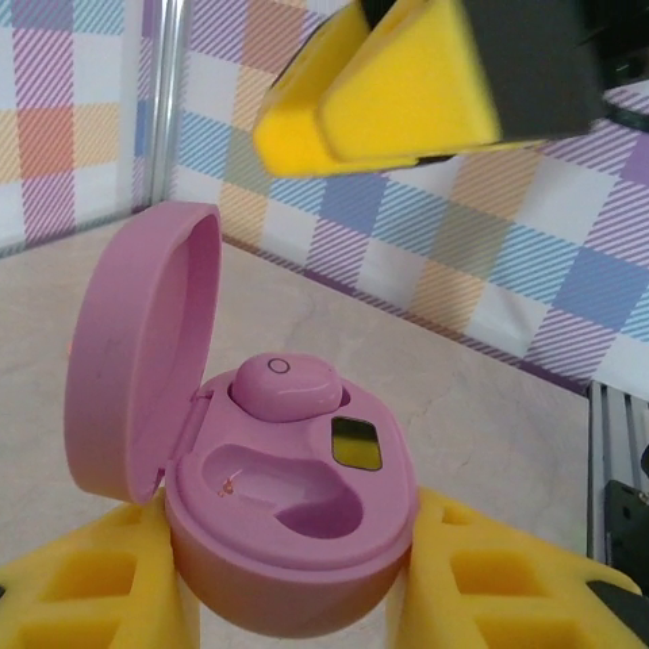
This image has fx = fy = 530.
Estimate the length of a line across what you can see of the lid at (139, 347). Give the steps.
Actual span ≈ 4.2 cm
Endpoints: (110, 497), (169, 202)
Span in pixels = √((169 - 110)² + (497 - 202)²) = 301 px
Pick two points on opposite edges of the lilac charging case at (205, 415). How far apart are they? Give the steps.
Actual span ≈ 5.6 cm
Endpoints: (90, 281), (371, 608)
Span in pixels = √((371 - 90)² + (608 - 281)²) = 431 px
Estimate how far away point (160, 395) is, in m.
0.095
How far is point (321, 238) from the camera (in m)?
0.823
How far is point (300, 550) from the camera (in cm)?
6.5
